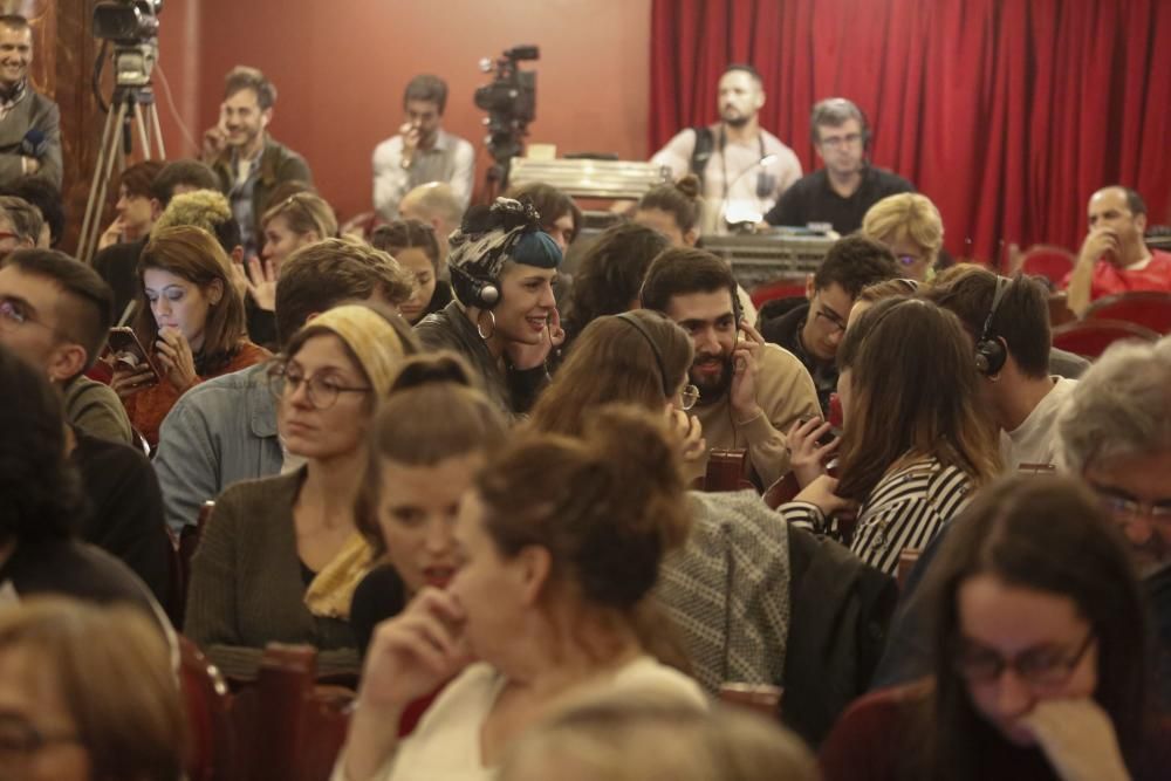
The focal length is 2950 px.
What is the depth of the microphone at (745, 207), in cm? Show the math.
Edge pixels: (768, 154), (745, 224)
Actual span across the line of sight ≈ 33.8 cm
Span in the image = sqrt((768 - 745)^2 + (224 - 154)^2) = 74 px
Depth = focal length * actual span / span in the image = 2950 * 33.8 / 74 = 1347.4 cm
